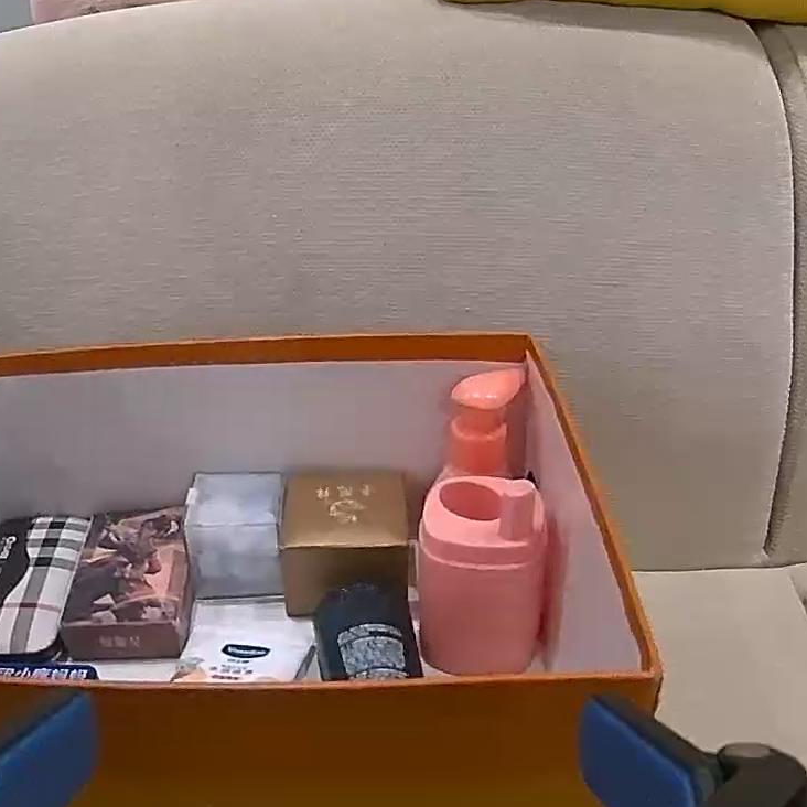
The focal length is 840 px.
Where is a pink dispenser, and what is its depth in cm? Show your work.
Location: (480, 553)
Edge pixels: (417, 572), (545, 579)
Apparent size = √((545 − 417)² + (579 − 572)²) = 128 px
Actual size ≈ 5.1 cm
Distance = focal length × actual size ÷ apparent size = 840 × 5.1 ÷ 128 = 33.5 cm
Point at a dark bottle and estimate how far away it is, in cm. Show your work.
Location: (364, 628)
Edge pixels: (315, 638), (412, 626)
Apparent size = √((412 − 315)² + (638 − 626)²) = 98 px
Actual size ≈ 4.1 cm
Distance = focal length × actual size ÷ apparent size = 840 × 4.1 ÷ 98 = 35.1 cm
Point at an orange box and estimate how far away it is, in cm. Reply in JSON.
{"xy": [431, 788], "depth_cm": 23.6}
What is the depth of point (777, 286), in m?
0.38
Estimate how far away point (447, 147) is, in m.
0.38
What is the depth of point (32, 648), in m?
0.35
